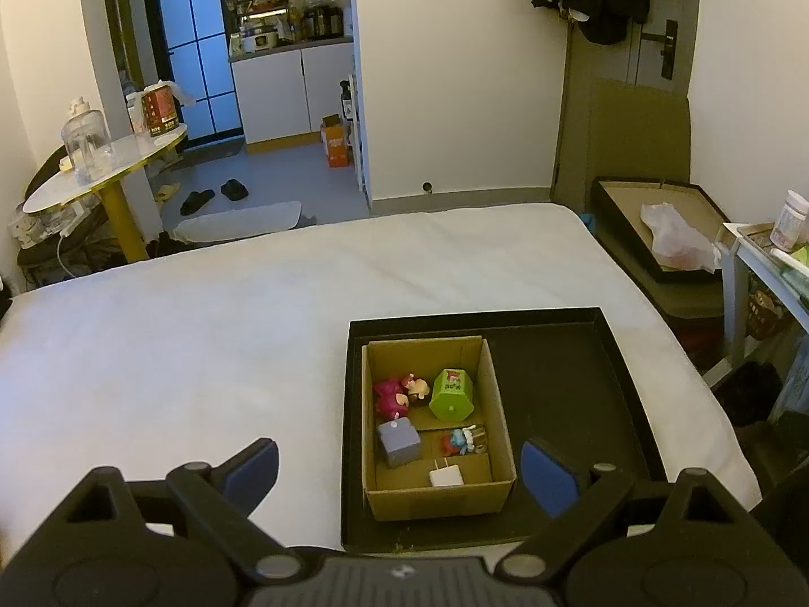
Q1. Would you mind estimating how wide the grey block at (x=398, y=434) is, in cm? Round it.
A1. 4 centimetres

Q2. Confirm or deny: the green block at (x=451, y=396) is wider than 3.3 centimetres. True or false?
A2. true

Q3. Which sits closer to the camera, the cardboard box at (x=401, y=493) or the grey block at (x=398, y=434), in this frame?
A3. the cardboard box

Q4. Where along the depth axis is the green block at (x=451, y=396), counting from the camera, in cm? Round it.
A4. 50 centimetres

